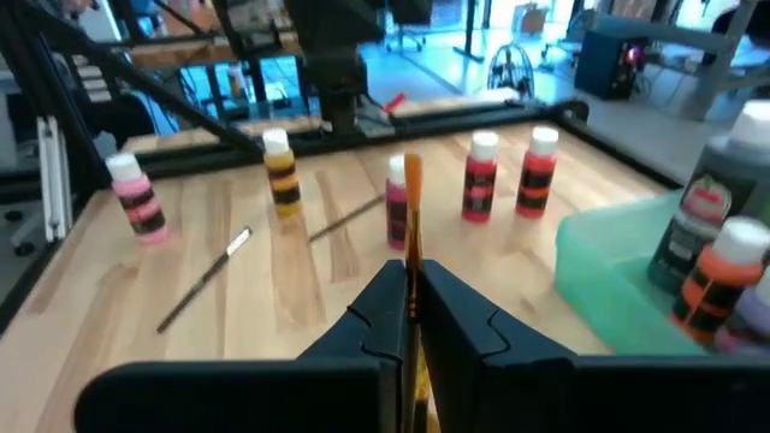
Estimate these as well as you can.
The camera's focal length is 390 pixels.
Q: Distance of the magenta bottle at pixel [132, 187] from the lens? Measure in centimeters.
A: Close to 39.9 cm.
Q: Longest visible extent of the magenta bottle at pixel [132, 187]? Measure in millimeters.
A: It comes to about 101 mm.
